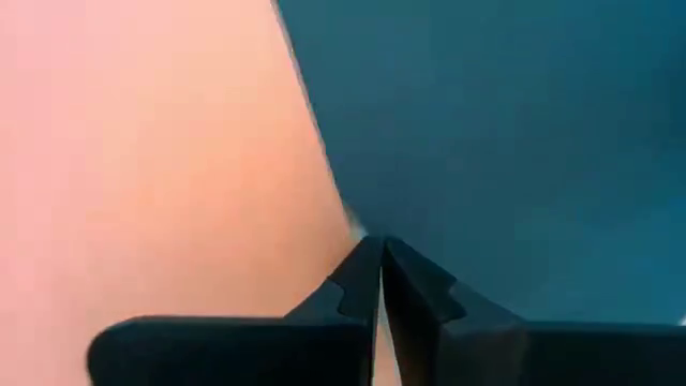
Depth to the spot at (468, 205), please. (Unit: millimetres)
Close to 114 mm.
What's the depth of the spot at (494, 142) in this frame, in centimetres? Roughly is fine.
The spot at (494, 142) sits about 12 cm away.
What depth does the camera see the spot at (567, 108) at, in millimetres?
Approximately 120 mm.
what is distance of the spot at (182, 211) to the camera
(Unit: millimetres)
Roughly 104 mm.
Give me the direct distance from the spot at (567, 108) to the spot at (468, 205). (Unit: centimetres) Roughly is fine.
That's roughly 5 cm.
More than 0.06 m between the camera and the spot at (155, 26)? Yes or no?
Yes.
